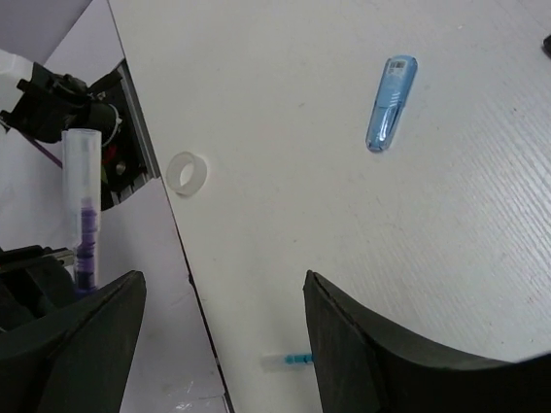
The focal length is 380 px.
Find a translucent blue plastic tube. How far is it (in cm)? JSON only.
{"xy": [391, 101], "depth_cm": 33.3}
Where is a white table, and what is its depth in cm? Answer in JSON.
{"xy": [317, 146], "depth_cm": 38.3}
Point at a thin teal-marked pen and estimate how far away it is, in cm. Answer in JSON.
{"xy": [286, 361], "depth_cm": 36.2}
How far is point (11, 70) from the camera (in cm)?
42.9
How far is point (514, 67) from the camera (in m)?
0.294
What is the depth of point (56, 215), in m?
0.649
